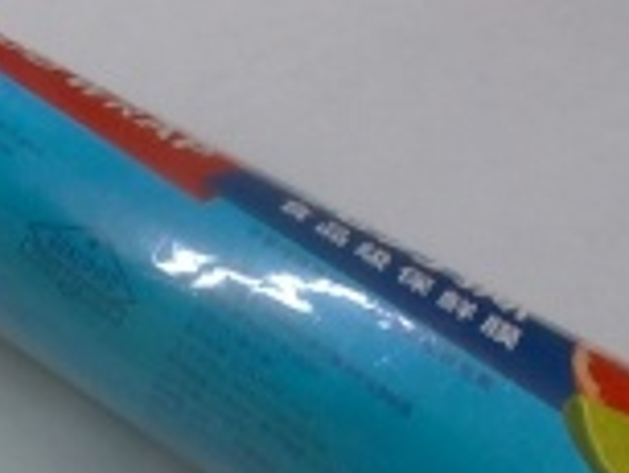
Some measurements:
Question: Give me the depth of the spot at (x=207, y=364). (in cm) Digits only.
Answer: 16.0

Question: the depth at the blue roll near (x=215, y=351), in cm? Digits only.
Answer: 15.9

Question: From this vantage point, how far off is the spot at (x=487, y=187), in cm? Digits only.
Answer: 28.5

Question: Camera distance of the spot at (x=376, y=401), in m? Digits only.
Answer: 0.153

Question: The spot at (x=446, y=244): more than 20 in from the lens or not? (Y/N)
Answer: N

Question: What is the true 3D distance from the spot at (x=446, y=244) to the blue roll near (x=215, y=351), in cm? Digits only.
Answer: 11.8

